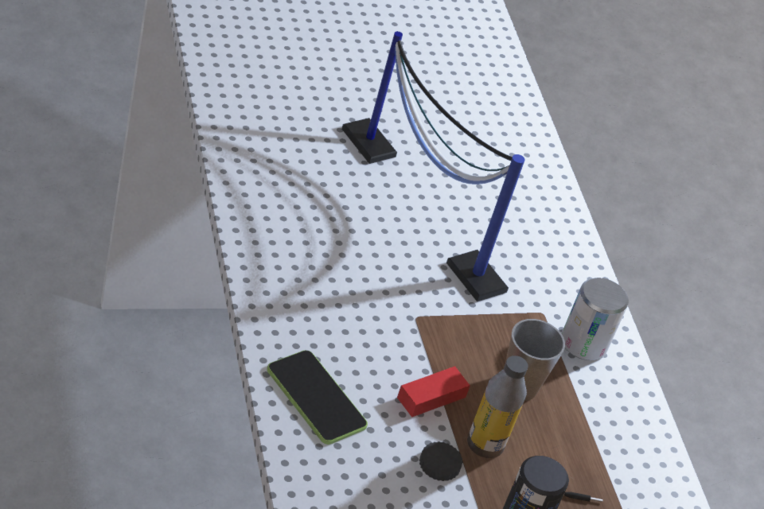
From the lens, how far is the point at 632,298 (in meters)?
4.164

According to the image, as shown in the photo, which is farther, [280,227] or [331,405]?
[280,227]

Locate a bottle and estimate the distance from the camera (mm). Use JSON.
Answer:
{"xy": [499, 409], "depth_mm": 2386}

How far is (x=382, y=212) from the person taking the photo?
9.097 ft

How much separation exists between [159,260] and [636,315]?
1.150 metres

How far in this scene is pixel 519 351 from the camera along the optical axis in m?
2.476

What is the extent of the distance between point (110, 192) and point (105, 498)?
87.2cm

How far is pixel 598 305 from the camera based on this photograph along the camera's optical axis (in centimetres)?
256.4

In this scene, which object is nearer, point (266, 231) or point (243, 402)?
point (266, 231)

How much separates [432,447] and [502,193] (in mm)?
400

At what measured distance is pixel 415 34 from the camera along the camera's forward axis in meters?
3.126

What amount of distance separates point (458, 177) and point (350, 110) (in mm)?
332

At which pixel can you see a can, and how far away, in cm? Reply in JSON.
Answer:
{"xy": [594, 318], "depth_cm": 257.1}

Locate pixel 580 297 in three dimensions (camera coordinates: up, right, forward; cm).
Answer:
(-6.4, 29.1, 257.9)

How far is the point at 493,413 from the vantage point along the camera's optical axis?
7.859 ft

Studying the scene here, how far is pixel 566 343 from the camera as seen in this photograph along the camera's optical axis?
2633 mm

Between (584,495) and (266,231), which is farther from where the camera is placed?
(266,231)

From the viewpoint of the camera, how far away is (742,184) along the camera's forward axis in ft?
14.979

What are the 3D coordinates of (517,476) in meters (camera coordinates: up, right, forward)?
(-0.291, 0.177, 2.302)
